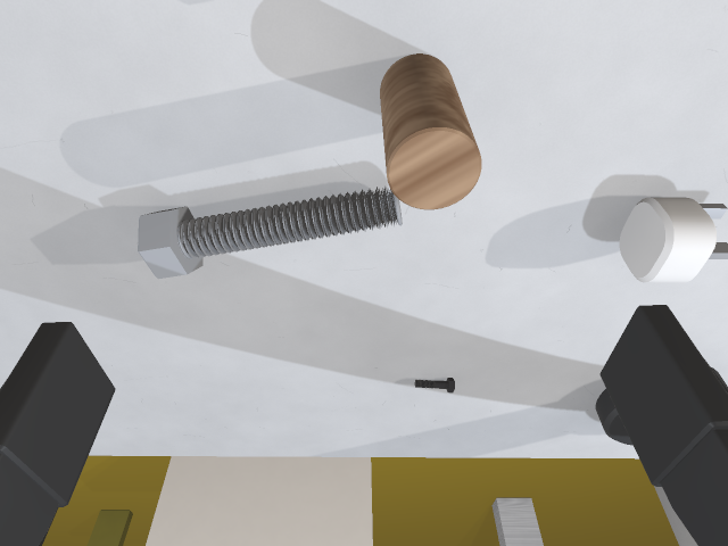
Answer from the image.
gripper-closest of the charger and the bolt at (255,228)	the bolt
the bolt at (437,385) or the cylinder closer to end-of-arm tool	the cylinder
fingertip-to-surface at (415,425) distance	0.325m
